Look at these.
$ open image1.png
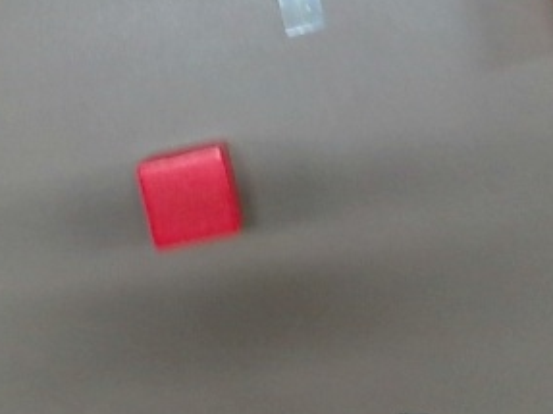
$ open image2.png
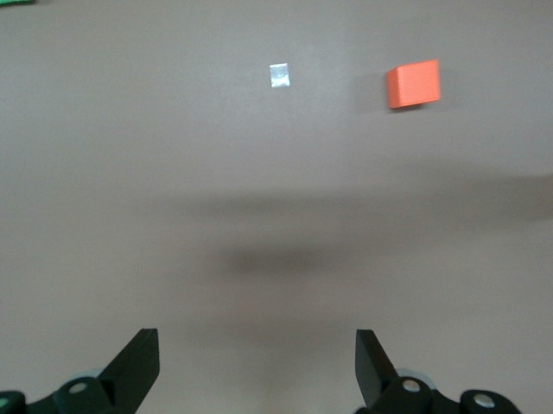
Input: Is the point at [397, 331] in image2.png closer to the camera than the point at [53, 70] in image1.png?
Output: no
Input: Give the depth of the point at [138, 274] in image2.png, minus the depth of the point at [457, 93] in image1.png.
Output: 8.2 centimeters
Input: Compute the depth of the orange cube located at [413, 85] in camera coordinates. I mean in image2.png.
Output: 41.8 centimeters
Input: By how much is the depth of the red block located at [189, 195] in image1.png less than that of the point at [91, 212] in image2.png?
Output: 9.9 centimeters
